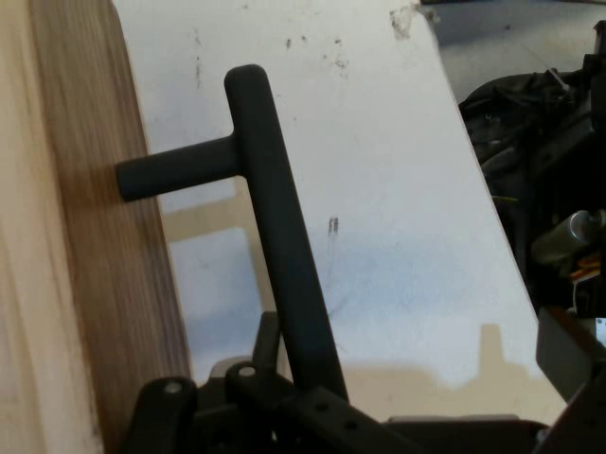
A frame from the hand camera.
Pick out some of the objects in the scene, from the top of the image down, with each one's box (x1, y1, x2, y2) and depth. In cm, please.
1. black bar handle: [117, 65, 348, 399], 17.2 cm
2. metallic cylinder: [531, 210, 604, 265], 56.1 cm

